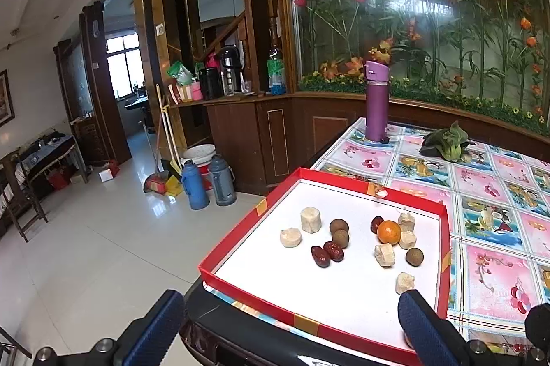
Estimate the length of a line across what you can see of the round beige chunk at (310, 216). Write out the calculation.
Real size ≈ 3.5 cm
Edge pixels: (309, 206), (312, 233)
Size in the image = sqrt((312 - 309)^2 + (233 - 206)^2) = 27 px
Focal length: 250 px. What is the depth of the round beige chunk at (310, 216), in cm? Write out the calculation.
Depth = focal length * real size / size in the image = 250 * 3.5 / 27 = 32.4 cm
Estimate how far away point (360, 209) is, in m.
0.38
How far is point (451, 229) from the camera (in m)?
0.34
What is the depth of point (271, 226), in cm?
35.3
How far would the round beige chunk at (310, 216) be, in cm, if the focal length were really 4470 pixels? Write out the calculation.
Depth = focal length * real size / size in the image = 4470 * 3.5 / 27 = 579.4 cm
